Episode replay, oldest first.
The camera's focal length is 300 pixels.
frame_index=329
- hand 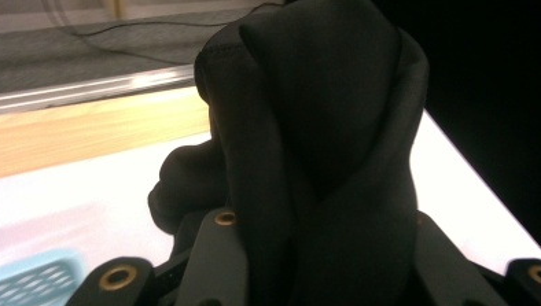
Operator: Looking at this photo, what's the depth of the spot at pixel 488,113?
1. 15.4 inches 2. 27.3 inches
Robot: 2
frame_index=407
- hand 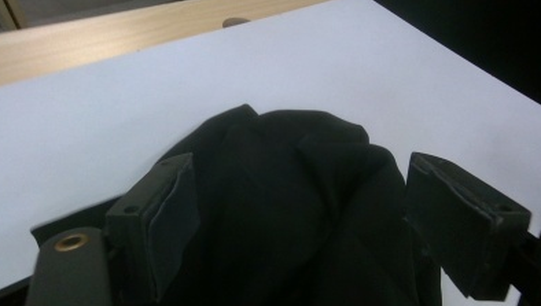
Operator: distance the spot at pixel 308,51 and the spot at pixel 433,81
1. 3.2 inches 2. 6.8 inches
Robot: 2
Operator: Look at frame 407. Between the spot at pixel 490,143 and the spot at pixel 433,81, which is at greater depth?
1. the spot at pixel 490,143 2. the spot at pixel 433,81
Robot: 2
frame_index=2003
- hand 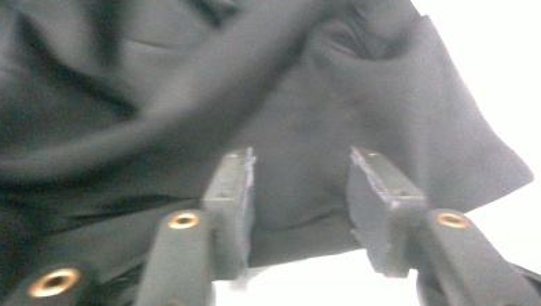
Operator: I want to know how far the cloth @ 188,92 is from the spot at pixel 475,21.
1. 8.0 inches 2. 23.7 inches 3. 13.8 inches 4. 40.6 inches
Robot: 1
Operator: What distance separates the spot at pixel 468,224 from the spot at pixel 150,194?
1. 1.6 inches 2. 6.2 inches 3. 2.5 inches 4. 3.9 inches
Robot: 4
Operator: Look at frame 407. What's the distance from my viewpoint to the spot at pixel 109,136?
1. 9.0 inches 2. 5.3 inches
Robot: 1
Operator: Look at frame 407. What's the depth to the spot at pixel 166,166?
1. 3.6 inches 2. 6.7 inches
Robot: 1
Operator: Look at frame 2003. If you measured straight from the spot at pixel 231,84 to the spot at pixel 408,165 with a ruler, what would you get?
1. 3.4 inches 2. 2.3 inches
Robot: 1
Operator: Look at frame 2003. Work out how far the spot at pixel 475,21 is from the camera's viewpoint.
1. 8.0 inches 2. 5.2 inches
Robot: 1
